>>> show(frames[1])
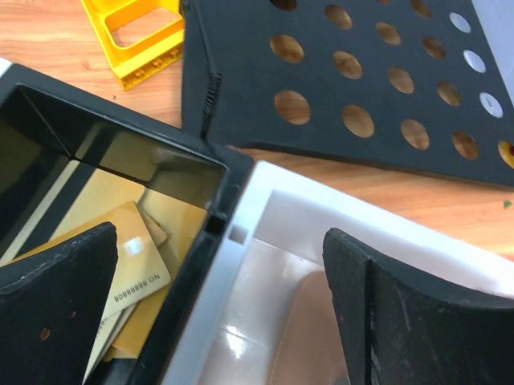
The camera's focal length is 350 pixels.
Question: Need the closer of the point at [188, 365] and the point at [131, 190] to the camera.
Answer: the point at [188, 365]

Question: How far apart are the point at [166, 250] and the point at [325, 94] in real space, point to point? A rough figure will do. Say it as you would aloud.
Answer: thirteen centimetres

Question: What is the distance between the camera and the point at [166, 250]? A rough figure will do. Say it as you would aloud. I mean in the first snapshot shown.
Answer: nineteen centimetres

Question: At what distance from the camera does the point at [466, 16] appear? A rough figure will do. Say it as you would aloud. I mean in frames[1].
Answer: thirty-one centimetres

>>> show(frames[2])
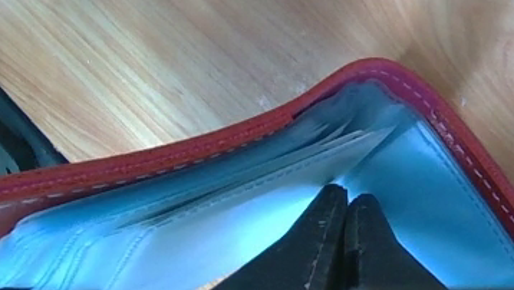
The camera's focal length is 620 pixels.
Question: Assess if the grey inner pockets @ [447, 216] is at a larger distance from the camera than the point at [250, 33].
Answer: no

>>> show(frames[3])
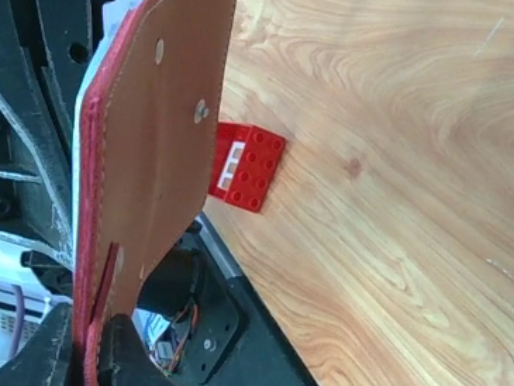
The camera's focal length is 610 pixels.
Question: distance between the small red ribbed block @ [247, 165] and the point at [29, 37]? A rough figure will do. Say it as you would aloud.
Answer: twenty-nine centimetres

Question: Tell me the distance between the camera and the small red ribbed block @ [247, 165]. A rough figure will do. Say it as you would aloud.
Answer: forty-nine centimetres

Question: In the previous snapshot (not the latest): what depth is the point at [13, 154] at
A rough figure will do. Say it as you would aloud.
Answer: thirty-two centimetres

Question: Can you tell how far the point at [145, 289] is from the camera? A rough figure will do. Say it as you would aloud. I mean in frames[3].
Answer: fifty centimetres

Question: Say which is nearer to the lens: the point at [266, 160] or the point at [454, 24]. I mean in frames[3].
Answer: the point at [454, 24]

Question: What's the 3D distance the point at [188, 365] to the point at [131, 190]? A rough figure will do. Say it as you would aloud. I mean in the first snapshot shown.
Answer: twelve centimetres

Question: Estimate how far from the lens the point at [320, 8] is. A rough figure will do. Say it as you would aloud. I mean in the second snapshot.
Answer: fourteen centimetres

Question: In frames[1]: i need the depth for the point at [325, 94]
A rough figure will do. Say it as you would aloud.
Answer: twenty centimetres

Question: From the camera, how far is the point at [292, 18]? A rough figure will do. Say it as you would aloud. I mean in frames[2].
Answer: fifteen centimetres

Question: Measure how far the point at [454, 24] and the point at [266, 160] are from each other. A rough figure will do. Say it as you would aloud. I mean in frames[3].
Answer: sixteen centimetres

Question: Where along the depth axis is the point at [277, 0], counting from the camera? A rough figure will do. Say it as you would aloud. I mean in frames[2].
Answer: fifteen centimetres

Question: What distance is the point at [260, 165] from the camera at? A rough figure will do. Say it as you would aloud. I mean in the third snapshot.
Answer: forty-nine centimetres

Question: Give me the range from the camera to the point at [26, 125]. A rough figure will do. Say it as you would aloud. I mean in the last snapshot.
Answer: eighteen centimetres

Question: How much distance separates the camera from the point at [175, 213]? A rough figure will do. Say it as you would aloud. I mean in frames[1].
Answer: twenty centimetres

